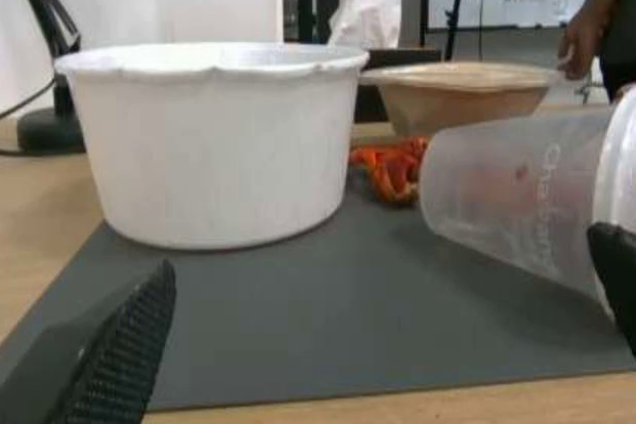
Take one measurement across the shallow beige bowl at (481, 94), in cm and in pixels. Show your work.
Actual size ≈ 16.1 cm
Edges: (384, 103), (548, 88)
Size in the image = √((548 − 384)² + (103 − 88)²) = 165 px
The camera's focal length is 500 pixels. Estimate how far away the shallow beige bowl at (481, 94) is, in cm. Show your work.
Distance from the camera = focal length × actual size / size in the image = 500 × 16.1 / 165 = 48.8 cm
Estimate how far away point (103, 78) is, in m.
0.293
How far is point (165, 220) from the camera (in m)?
0.318
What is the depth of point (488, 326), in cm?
25.3
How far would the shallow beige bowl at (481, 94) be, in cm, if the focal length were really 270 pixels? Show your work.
Distance from the camera = focal length × actual size / size in the image = 270 × 16.1 / 165 = 26.3 cm
